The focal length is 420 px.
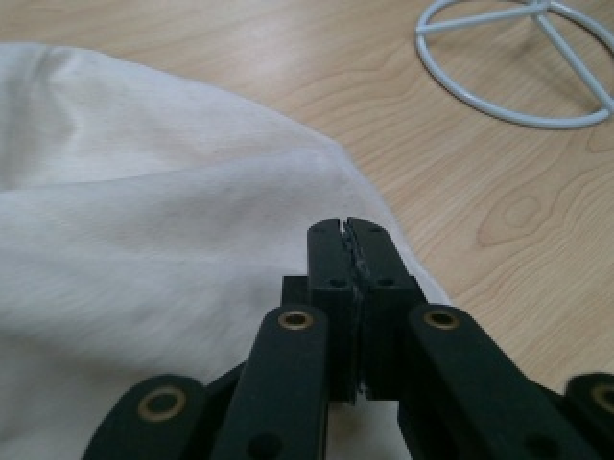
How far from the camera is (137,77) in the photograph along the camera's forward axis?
0.726ft

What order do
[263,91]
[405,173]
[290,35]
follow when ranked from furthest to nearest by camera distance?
[290,35] → [263,91] → [405,173]

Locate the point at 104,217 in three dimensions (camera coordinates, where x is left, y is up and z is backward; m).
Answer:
(0.079, 0.005, -0.162)

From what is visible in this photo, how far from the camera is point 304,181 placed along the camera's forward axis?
17.5cm

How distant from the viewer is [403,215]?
0.655 feet

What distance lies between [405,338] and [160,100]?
0.190 meters

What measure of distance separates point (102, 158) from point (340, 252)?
6.01 inches

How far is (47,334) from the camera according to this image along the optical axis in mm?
123

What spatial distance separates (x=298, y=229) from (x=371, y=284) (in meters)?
0.093

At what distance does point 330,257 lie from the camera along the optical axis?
93mm

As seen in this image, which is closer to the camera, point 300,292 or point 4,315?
point 300,292

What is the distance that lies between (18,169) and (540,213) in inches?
9.84

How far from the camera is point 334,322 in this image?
82 millimetres

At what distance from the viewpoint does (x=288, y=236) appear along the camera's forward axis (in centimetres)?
17.0

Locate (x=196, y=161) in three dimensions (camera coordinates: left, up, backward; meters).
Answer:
(0.053, 0.033, -0.200)

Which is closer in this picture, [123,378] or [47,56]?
[123,378]

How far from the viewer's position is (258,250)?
168mm

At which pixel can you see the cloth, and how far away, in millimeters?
[85, 238], 159 millimeters
